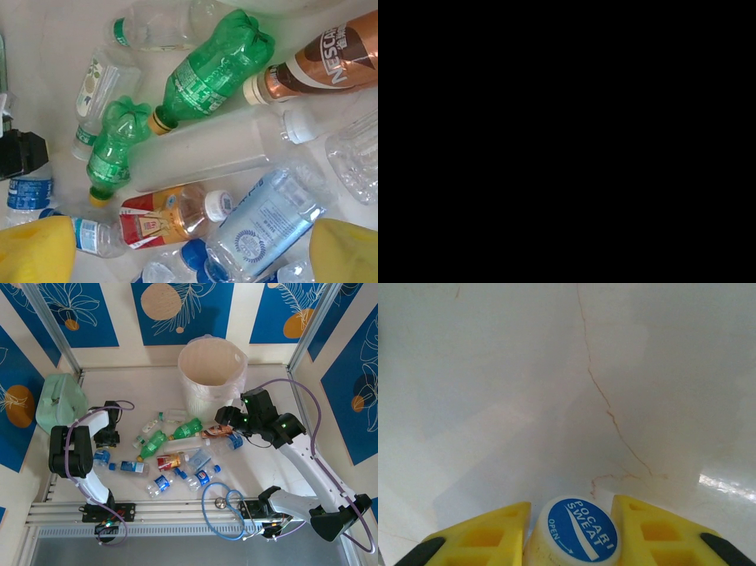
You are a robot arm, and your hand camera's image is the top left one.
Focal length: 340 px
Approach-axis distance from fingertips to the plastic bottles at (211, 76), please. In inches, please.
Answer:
9.5 inches
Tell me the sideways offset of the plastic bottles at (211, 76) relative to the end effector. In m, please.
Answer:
0.019 meters to the right
